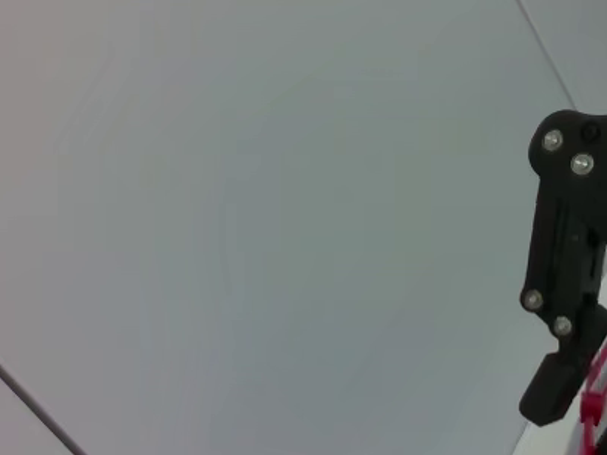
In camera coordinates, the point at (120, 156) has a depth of 0.390 metres.
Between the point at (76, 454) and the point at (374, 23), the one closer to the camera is the point at (76, 454).
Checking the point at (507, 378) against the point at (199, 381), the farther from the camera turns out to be the point at (507, 378).
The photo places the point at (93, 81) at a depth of 0.384 metres.
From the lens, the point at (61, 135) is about 0.373 metres away.
